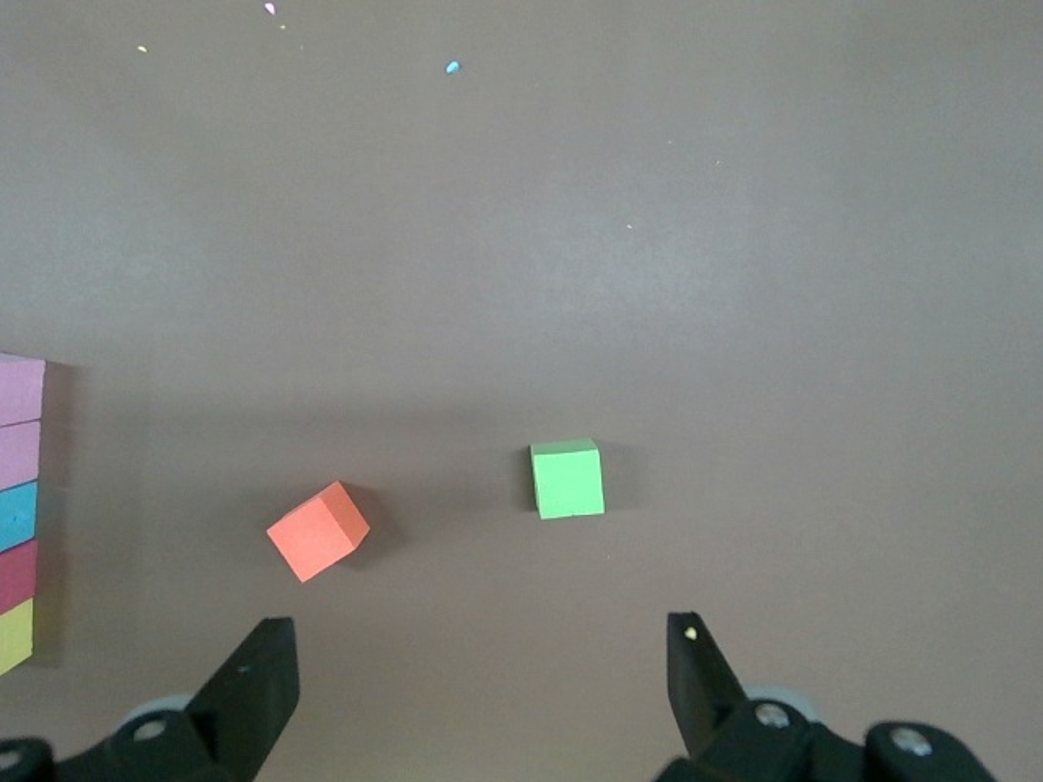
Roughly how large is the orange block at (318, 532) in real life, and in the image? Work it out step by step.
Real size ~ 7.7 cm
Edges: (284, 556), (356, 508)
Size in the image = sqrt((356 - 284)**2 + (556 - 508)**2) = 87 px
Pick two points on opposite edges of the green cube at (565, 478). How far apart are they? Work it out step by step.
Real size ~ 5.8 cm
Edges: (535, 482), (600, 475)
Size in the image = sqrt((600 - 535)**2 + (482 - 475)**2) = 65 px
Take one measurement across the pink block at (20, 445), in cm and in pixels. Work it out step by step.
Real size ~ 5.8 cm
Edges: (20, 424), (20, 483)
Size in the image = 483 - 424 = 59 px
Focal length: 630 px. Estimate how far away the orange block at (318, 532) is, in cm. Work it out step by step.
Distance from the camera = focal length * real size / size in the image = 630 * 7.7 / 87 = 55.8 cm
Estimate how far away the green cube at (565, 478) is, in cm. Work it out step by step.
Distance from the camera = focal length * real size / size in the image = 630 * 5.8 / 65 = 56.2 cm
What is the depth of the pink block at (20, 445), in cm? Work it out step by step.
Distance from the camera = focal length * real size / size in the image = 630 * 5.8 / 59 = 61.9 cm
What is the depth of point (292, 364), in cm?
61.4
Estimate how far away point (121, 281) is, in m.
0.60
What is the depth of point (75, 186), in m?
0.59
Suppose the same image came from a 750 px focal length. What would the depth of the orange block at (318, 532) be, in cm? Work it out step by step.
Distance from the camera = focal length * real size / size in the image = 750 * 7.7 / 87 = 66.4 cm
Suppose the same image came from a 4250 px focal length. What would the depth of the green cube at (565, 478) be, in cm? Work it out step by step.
Distance from the camera = focal length * real size / size in the image = 4250 * 5.8 / 65 = 379.2 cm
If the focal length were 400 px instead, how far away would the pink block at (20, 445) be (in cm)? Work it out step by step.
Distance from the camera = focal length * real size / size in the image = 400 * 5.8 / 59 = 39.3 cm
